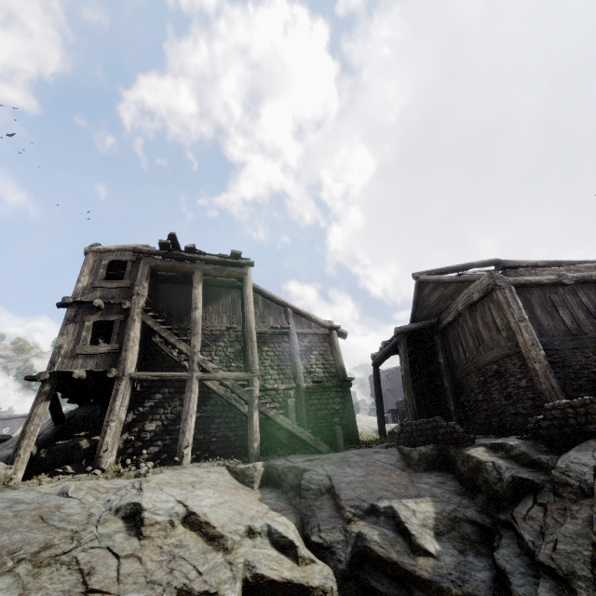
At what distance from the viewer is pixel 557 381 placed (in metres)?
9.03

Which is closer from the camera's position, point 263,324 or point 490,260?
point 263,324

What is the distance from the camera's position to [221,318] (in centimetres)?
1515

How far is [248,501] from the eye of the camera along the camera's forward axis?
7.59 meters

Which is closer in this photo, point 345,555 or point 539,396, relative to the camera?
point 345,555

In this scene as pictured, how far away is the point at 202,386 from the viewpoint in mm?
13328

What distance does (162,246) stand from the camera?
508 inches

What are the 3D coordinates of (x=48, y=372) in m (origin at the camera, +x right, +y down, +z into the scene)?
(-8.28, 2.46, 9.91)

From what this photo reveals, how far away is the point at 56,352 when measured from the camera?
409 inches

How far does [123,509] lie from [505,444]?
894cm

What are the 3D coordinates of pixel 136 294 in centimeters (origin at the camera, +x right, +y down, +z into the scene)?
(-656, -13, 1209)

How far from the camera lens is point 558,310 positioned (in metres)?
10.6

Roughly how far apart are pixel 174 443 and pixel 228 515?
21.1 ft

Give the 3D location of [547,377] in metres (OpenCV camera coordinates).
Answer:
(7.58, 2.42, 9.07)

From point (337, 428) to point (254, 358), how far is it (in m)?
4.38

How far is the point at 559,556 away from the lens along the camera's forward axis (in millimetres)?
4621

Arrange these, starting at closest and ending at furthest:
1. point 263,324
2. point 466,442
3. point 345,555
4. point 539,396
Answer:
point 345,555
point 466,442
point 539,396
point 263,324

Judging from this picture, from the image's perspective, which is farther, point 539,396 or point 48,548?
point 539,396

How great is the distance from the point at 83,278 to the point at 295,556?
1202cm

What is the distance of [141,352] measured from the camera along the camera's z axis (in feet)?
42.0

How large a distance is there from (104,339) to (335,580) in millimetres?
14038

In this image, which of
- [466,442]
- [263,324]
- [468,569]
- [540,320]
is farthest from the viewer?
[263,324]

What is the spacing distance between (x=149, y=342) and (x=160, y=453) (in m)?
4.70
